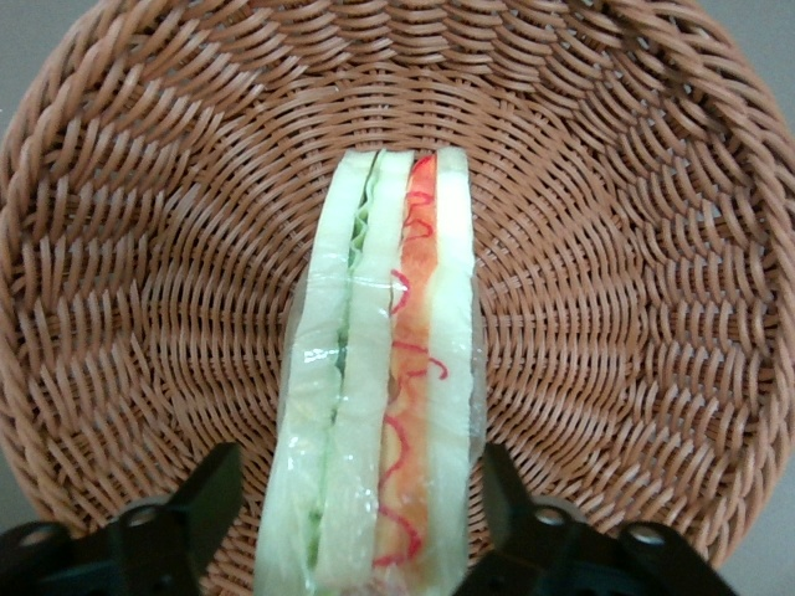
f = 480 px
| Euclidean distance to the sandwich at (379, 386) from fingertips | 50 millimeters. |
